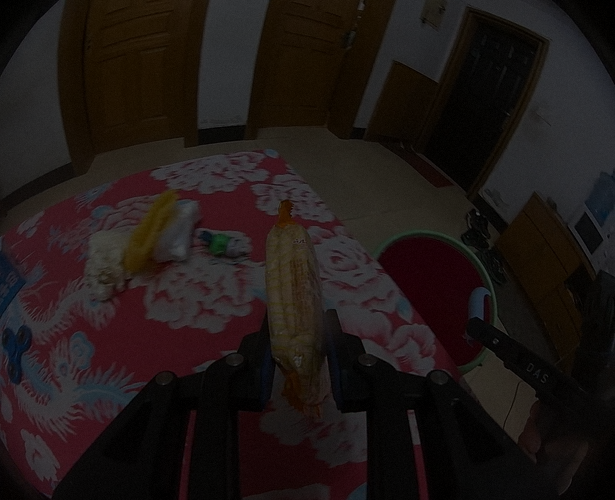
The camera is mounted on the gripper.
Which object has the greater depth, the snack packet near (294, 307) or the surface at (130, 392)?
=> The surface at (130, 392).
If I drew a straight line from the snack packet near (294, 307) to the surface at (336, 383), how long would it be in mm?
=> 34 millimetres.
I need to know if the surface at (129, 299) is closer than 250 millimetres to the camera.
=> Yes.
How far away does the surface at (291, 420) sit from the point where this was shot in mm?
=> 145 millimetres.
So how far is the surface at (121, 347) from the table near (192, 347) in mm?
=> 69 millimetres.
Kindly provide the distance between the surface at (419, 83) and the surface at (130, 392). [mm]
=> 2649 millimetres.
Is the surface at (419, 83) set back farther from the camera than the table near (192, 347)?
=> Yes.
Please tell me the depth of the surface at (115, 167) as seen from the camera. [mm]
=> 1125 millimetres.
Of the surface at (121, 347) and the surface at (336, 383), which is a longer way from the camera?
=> The surface at (121, 347).
